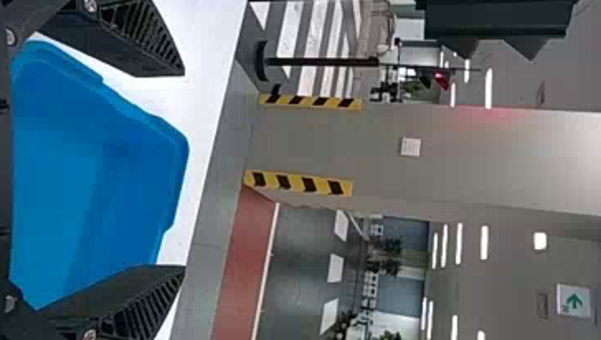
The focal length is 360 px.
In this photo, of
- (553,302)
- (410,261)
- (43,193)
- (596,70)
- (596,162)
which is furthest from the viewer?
(410,261)

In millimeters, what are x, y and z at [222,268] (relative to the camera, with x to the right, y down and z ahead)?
(-528, 665, 2443)

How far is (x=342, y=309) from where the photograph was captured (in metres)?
9.143

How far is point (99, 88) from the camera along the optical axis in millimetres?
339

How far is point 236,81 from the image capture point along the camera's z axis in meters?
2.414

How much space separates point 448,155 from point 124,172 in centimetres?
221.9

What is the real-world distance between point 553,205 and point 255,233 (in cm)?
215.7

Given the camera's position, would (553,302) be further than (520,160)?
Yes

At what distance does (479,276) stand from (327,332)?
311.3cm

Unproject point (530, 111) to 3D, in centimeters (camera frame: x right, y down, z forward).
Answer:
(151.2, -38.5, 228.6)

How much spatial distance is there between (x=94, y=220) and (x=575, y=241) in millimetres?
3802

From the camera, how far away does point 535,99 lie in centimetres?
431.0

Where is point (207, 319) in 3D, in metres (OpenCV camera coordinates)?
(-0.595, 0.956, 2.308)

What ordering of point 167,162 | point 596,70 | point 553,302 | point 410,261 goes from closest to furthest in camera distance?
point 167,162 < point 596,70 < point 553,302 < point 410,261

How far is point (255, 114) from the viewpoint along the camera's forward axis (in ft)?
8.984

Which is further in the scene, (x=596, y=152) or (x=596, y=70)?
(x=596, y=70)

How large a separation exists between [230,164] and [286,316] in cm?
251.5

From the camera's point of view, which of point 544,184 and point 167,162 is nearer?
point 167,162

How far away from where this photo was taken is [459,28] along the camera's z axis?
1.901 m

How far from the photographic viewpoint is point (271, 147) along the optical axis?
2.648 m

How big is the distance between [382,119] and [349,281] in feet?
26.633

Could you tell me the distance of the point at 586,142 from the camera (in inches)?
84.47

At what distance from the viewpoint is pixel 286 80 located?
3.416 metres
